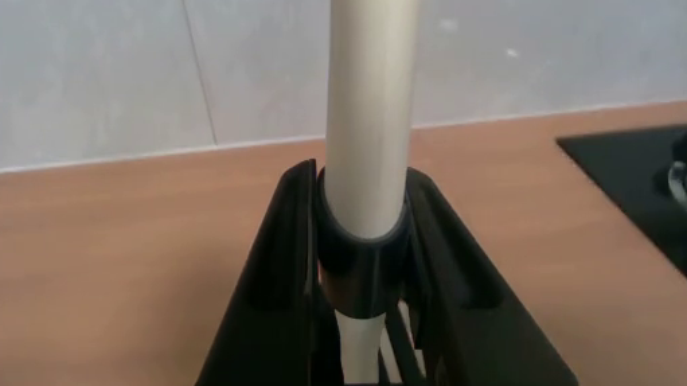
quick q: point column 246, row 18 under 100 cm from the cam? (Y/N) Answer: Y.
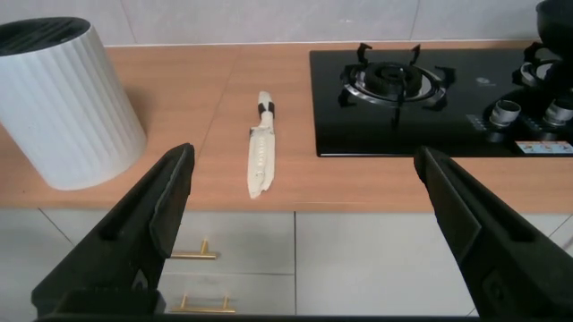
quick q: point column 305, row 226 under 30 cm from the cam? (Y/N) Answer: N.
